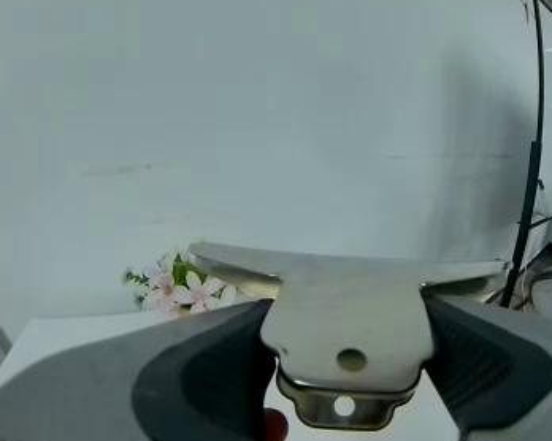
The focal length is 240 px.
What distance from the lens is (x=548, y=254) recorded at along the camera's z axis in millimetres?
1513

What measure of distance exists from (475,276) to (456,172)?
93.0 cm

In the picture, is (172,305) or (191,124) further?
(191,124)

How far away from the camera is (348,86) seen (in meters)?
0.555

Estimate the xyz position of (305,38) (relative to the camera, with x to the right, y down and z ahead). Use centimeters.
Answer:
(4.9, -44.5, 49.1)

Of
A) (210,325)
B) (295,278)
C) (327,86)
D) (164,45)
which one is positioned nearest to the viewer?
(210,325)

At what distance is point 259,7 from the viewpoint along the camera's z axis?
17.44 inches

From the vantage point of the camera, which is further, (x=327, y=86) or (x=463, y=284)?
(x=327, y=86)

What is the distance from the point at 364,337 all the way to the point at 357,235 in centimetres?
64.9

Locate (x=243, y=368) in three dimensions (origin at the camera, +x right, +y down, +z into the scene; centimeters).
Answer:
(-1.6, 6.0, 9.5)

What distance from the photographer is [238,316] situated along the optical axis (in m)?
0.103

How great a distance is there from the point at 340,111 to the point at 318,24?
0.787ft

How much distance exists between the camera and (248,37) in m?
0.464

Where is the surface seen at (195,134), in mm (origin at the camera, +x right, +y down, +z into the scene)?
(-179, -181, 508)

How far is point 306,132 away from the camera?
1.864ft

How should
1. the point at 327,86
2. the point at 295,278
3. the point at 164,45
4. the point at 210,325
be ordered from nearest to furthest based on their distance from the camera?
the point at 210,325 < the point at 295,278 < the point at 164,45 < the point at 327,86

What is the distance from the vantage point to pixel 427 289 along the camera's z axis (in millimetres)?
100

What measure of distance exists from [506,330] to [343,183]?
610 mm

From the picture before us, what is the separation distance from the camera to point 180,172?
1.717 feet

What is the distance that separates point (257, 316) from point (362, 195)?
0.628 metres

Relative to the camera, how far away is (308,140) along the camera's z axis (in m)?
0.576

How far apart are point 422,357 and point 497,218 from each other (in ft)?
4.790

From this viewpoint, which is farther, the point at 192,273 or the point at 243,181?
the point at 243,181
